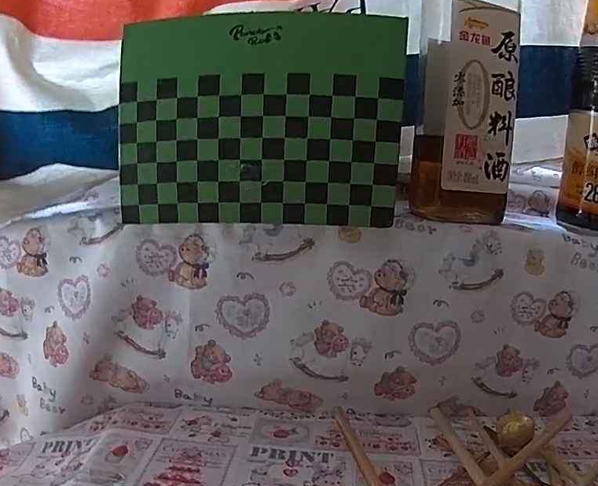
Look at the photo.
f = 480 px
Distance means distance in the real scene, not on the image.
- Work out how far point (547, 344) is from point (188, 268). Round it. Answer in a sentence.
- The straight-line distance between point (547, 344) and point (188, 268) is 27 centimeters.
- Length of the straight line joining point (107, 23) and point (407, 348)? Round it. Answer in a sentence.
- As the crow flies, point (107, 23) to point (407, 348) is 35 centimeters.
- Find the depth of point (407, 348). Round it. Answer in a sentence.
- The range from the camera to point (407, 348) is 32 centimeters.
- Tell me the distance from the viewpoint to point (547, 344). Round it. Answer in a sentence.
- Relative to the camera, point (547, 344) sits at a depth of 33 centimeters.
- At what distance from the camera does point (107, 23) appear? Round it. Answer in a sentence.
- Seen from the camera, point (107, 23) lies at a depth of 35 centimeters.
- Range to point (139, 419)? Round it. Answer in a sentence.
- The camera sees point (139, 419) at a depth of 33 centimeters.
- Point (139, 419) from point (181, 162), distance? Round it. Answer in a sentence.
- The distance from point (139, 419) to point (181, 162) is 19 centimeters.
